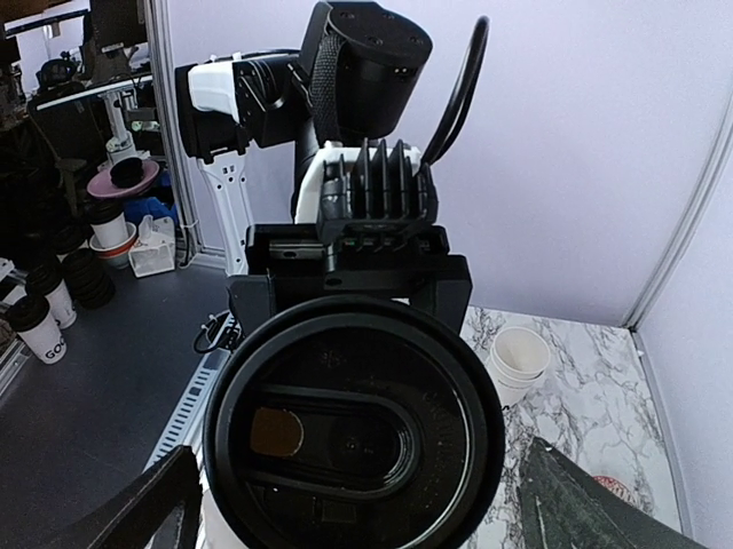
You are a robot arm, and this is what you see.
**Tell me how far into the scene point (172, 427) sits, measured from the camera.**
52.8 cm

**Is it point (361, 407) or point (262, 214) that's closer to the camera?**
Point (361, 407)

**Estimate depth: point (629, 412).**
56.1 cm

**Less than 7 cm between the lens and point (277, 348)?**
No

